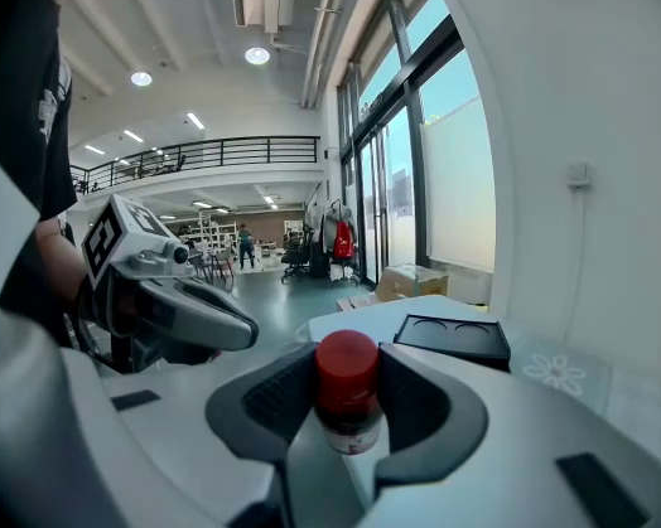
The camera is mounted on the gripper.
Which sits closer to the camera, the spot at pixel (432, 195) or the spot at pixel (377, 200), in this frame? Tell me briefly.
The spot at pixel (432, 195) is the nearer one.
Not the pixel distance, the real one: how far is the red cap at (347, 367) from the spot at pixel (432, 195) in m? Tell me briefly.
roughly 1.84 metres
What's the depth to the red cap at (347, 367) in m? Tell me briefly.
The depth is 0.09 metres.
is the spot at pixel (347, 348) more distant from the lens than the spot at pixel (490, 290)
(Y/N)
N
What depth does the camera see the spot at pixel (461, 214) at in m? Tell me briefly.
Approximately 1.24 metres.
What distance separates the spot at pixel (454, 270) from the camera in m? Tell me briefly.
The camera is 1.61 metres from the spot at pixel (454, 270).
